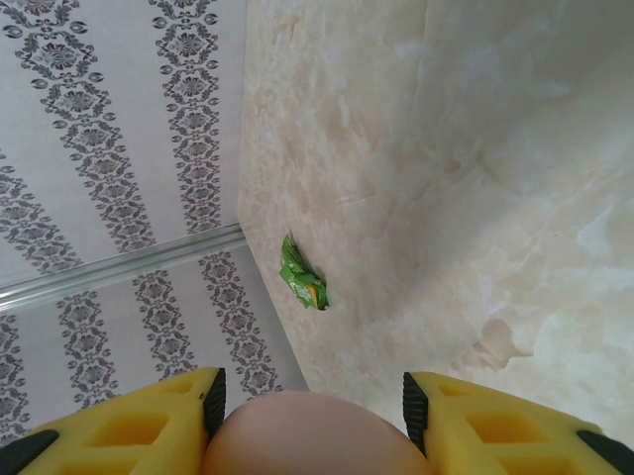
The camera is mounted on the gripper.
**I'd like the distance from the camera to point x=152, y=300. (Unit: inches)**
I'd estimate 30.2 in.

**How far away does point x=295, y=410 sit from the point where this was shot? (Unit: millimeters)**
About 84 mm from the camera.

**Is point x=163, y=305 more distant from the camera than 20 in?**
yes

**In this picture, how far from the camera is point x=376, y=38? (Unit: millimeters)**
It's roughly 252 mm from the lens.

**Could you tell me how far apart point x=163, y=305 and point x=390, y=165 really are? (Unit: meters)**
Approximately 0.631 m.

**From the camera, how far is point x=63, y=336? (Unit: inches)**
27.6 in or so.

